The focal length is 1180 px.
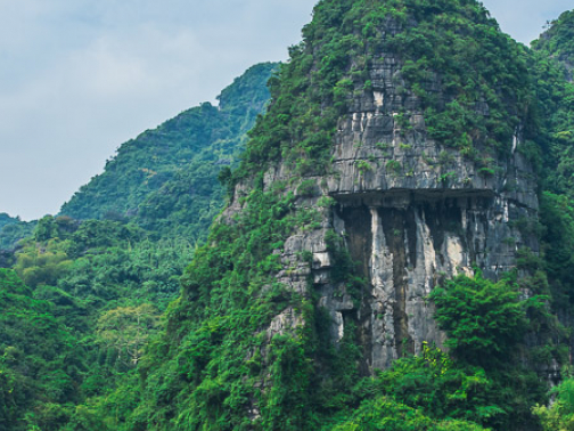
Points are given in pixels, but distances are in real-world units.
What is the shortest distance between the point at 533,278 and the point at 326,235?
48.2 ft

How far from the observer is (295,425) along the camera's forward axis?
72056mm

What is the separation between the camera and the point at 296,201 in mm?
79092

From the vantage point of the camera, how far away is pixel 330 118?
262 ft

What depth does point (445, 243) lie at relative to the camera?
259ft

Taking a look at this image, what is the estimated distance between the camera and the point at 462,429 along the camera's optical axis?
70.6 m

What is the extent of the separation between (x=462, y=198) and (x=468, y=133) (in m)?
4.38

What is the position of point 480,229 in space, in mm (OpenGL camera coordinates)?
(13092, -971, -79611)

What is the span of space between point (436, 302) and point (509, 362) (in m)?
6.40

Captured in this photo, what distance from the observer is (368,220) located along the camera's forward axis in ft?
261

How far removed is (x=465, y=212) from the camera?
79.6 m

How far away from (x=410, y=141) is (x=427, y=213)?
16.7ft

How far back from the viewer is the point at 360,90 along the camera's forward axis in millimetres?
80200

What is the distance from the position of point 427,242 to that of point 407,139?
7010 mm

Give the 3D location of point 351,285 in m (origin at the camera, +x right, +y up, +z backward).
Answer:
(4.24, -4.61, -77.21)

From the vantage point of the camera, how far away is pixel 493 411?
237 feet

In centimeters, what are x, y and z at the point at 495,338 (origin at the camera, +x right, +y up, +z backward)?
(1350, -791, -7559)

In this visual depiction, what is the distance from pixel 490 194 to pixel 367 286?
1028 cm
